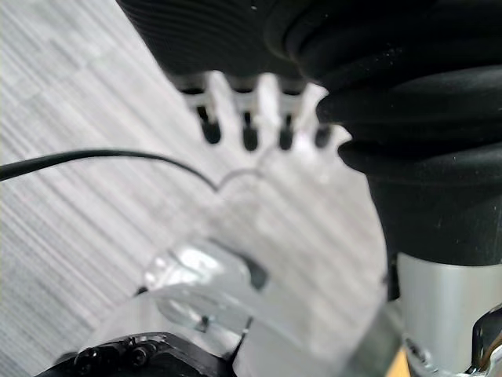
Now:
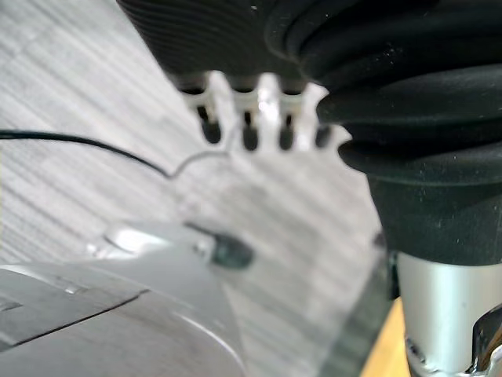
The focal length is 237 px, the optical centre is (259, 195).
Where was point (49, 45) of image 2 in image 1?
[111, 65]
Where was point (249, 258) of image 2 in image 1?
[263, 281]
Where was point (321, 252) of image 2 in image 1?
[331, 284]
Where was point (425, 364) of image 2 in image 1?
on the gripper
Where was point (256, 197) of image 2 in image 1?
[276, 223]
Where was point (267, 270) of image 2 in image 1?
[278, 295]
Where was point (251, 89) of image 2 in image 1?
on the gripper
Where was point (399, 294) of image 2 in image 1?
on the gripper
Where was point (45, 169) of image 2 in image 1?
[91, 174]
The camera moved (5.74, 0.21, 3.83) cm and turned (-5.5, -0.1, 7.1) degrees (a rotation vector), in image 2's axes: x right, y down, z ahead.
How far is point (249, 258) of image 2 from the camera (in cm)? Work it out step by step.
Same point in image 1: (263, 281)
Lens distortion: small
With the camera's turn undone = (263, 281) rotated by (5.5, 0.1, -7.1) degrees = (272, 255)
Parallax in x = 272 − 249 = 23 px
Pixels from centre = 272 − 259 = 13 px
Depth = (focal length × move right − pixels from centre × move ahead) ÷ parallax = (237 × 5.74 − 13 × 3.83) ÷ 23 = (1360.38 − 49.79) ÷ 23 = 1310.59 ÷ 23 = 57.0 cm
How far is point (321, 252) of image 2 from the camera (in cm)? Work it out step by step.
Same point in image 1: (331, 284)
Lens distortion: small
With the camera's turn undone = (331, 284) rotated by (5.5, 0.1, -7.1) degrees = (338, 250)
Parallax in x = 338 − 321 = 17 px
Pixels from centre = 338 − 259 = 79 px
Depth = (focal length × move right − pixels from centre × move ahead) ÷ parallax = (237 × 5.74 − 79 × 3.83) ÷ 17 = (1360.38 − 302.57) ÷ 17 = 1057.81 ÷ 17 = 62.2 cm
